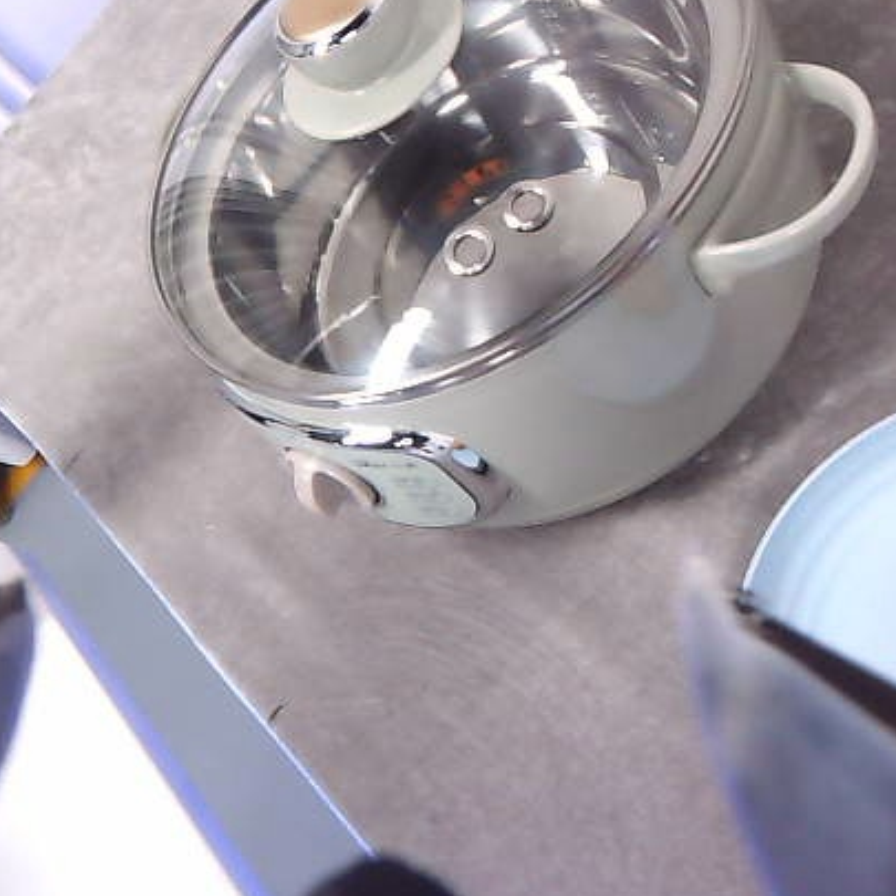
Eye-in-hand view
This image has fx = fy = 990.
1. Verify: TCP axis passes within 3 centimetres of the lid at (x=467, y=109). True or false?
false
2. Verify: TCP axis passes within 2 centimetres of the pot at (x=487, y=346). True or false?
false
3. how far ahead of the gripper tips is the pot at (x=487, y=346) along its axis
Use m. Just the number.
0.185
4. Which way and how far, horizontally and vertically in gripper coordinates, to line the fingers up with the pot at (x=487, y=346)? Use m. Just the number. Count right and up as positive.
[0.039, -0.022]
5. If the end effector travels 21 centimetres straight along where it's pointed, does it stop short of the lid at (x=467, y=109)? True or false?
true
